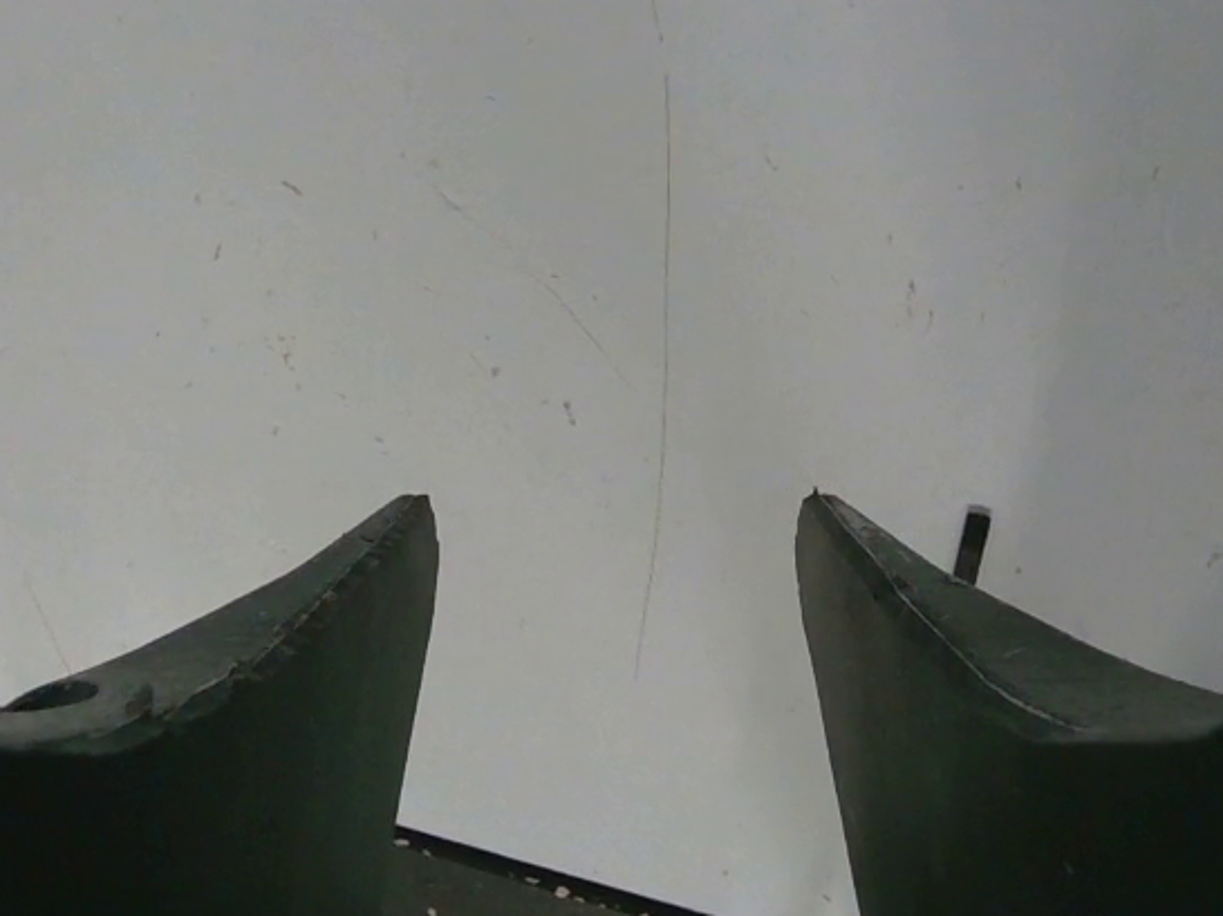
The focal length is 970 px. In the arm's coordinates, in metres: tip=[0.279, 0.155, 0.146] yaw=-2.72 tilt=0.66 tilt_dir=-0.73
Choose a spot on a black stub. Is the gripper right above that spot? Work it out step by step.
Black stub: at (977, 522)
Spot straight below the gripper: (762, 334)
Offset right in the picture ≈ 0.062 m
Offset up in the picture ≈ -0.050 m
Picture right, in the arm's axes = (cos(yaw), sin(yaw)) = (cos(-2.72), sin(-2.72)) = (-0.912, -0.409)
Picture up, in the arm's axes = (-sin(yaw), cos(yaw)) = (0.409, -0.912)
Move = offset right × picture right + offset up × picture up = 0.062 × (-0.912, -0.409) + (-0.050) × (0.409, -0.912) = (-0.077, 0.020) m
Target = tip + move = (0.279, 0.155) + (-0.077, 0.020) = (0.202, 0.175) m
Length of the move = √((-0.077)² + 0.020²) = 0.080 m
Lined up (within 0.02 m)? 0.080 ≥ 0.02, so no
